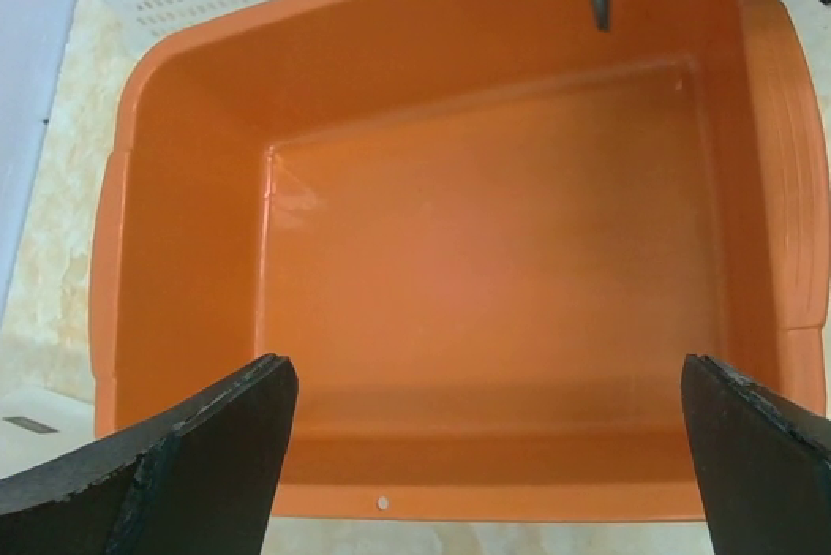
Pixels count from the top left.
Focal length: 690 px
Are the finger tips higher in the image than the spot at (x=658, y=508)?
yes

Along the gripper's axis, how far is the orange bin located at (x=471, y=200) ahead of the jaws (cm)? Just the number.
24

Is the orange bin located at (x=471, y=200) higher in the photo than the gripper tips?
yes

